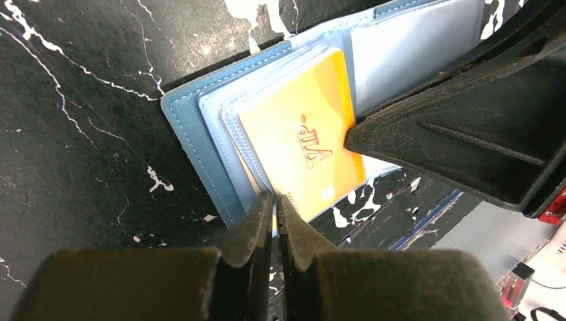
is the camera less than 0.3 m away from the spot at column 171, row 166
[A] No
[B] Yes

B

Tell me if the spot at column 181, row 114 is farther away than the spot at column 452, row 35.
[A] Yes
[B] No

B

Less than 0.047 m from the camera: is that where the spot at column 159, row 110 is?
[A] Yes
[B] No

B

